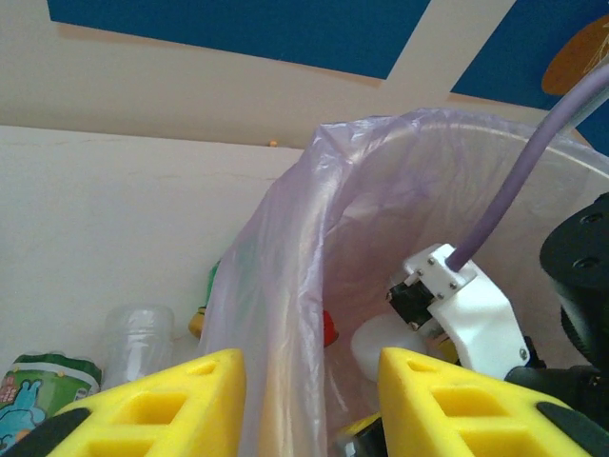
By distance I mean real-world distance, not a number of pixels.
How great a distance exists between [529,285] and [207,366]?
0.723ft

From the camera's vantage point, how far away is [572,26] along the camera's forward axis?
0.547 metres

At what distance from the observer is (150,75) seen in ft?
1.482

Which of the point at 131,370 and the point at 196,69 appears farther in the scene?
the point at 196,69

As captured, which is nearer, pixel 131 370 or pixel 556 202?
pixel 556 202

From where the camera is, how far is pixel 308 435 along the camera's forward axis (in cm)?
7.5

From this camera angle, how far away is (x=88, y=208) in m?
0.413

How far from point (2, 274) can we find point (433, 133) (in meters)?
0.392

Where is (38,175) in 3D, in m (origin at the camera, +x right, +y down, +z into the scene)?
(-0.298, -0.059, 0.415)

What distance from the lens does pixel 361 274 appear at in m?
0.245

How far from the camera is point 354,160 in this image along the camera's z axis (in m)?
0.141

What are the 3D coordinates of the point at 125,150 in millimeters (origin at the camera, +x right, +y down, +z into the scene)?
(-229, -98, 474)

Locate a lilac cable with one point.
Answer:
[522,169]

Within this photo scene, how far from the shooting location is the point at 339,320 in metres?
0.273

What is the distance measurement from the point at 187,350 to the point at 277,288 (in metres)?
0.301

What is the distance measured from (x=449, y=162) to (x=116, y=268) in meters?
0.341

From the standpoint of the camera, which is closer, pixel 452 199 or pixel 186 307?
pixel 452 199

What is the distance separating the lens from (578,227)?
5.16 inches
